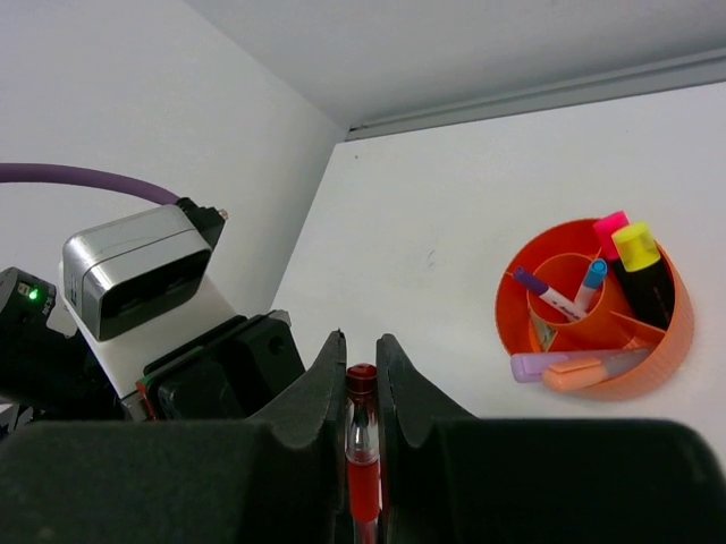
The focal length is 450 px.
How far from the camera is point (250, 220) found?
0.918 metres

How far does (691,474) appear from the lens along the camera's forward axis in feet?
0.106

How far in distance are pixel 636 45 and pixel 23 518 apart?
670 mm

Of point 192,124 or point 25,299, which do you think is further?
point 192,124

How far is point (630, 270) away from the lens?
35.0 centimetres

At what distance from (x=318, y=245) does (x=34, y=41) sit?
0.525 m

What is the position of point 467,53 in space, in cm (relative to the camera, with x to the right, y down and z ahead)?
(14.1, -32.7, 64.7)

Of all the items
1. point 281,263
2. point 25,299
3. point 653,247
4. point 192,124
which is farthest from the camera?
point 281,263

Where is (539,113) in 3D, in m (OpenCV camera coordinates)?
(0.224, -0.218, 0.591)

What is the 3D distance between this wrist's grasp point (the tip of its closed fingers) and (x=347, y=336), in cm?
54.5

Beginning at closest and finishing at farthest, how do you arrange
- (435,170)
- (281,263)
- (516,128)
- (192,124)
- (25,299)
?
(25,299), (516,128), (435,170), (192,124), (281,263)

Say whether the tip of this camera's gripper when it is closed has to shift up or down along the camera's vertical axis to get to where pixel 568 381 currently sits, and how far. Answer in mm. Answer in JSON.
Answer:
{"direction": "down", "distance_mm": 55}

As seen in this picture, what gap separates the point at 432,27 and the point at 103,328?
621 millimetres

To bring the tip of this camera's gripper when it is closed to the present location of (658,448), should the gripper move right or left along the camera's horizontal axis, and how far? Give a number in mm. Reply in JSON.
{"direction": "right", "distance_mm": 25}

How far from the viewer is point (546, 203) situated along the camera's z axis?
1.753ft

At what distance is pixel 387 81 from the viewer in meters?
0.784

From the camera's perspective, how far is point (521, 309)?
445 mm

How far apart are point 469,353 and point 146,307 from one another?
1.382 ft

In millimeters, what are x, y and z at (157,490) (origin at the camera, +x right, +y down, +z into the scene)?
(-15, 15, 31)

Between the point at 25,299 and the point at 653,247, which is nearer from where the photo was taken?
the point at 25,299

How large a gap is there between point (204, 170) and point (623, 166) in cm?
69.9

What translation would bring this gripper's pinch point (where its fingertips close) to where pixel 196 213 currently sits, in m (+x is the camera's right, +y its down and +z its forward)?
(-0.064, -0.046, 0.020)

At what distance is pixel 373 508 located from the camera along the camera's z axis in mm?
149

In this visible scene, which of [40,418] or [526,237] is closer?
[40,418]

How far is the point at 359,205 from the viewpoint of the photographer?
0.791 meters

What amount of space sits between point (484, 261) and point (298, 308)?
36.9 cm

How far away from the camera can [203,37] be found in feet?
2.660
